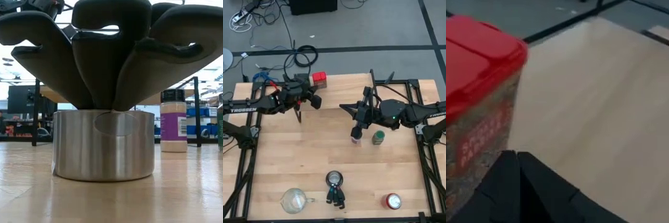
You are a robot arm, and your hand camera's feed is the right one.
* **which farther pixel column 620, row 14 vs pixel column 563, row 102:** pixel column 620, row 14
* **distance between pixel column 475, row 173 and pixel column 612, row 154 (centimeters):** 10.0
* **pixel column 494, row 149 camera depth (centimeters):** 15.7
